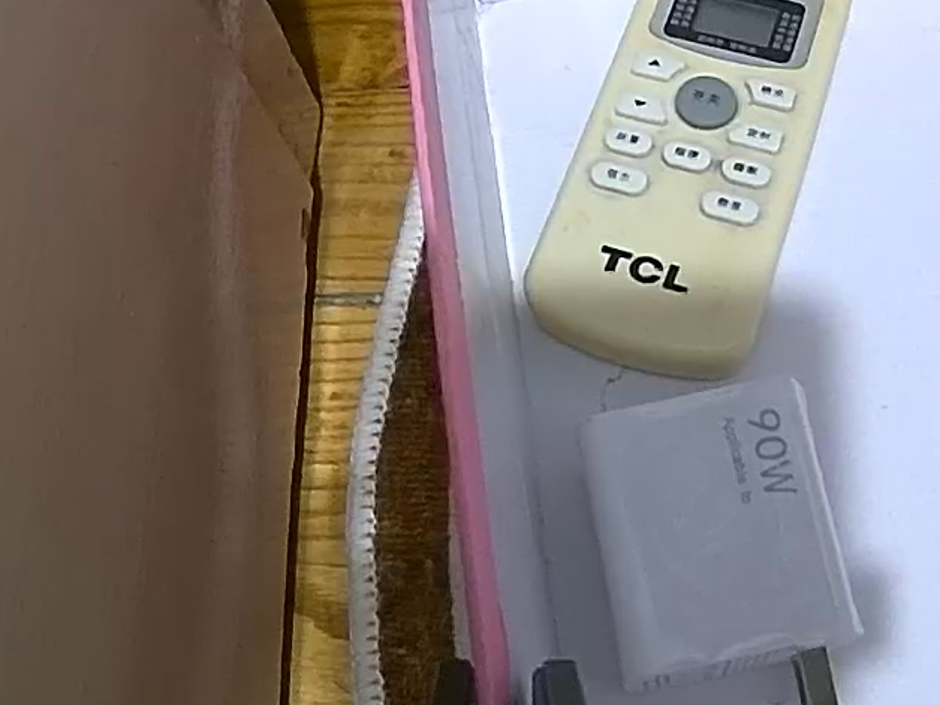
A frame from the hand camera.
### Does moving the cream TCL remote to the image centre require decreasing its x-coordinate?
yes

### Suppose the planner flips the frame vertically. Which side, left or right, holds the cream TCL remote?
right

### Which way does the charger travel if it's shoved outward, away from the photo's middle, right or left?
right

### Would shoving the charger rightward bring it closer to the middle of the picture?
no

